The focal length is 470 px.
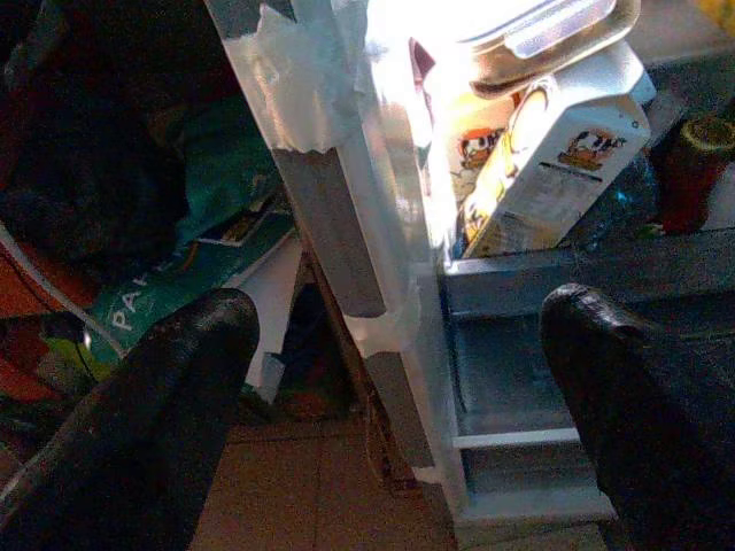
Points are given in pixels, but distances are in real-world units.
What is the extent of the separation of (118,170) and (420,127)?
290 millimetres

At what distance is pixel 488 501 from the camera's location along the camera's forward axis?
58.7cm

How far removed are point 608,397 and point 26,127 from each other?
1.695ft

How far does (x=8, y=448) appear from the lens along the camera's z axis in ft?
2.458

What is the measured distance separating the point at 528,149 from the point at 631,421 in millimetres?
294

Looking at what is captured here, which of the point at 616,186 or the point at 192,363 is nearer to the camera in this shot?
the point at 192,363

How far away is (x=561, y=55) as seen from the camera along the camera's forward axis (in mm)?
298

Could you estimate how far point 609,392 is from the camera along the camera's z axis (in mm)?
74

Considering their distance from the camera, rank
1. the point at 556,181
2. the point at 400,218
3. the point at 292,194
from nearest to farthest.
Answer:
1. the point at 292,194
2. the point at 400,218
3. the point at 556,181

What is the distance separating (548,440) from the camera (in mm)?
404

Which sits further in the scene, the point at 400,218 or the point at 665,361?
the point at 400,218

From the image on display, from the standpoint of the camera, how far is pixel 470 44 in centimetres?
28.4

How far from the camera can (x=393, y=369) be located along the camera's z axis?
0.274 metres

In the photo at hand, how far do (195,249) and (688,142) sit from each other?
17.42 inches

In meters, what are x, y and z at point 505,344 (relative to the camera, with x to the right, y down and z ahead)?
(0.135, 0.068, 0.467)

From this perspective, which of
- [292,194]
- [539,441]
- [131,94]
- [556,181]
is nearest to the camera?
[292,194]

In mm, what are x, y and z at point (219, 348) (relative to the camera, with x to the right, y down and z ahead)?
(-26, 12, 80)

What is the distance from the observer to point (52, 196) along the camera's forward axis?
0.401 m

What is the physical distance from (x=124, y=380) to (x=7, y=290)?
516 mm

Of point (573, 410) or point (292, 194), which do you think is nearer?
point (573, 410)

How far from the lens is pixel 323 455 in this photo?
80.0 centimetres

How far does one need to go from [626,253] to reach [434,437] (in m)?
0.219

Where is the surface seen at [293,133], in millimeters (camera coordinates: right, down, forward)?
(-25, -45, 146)
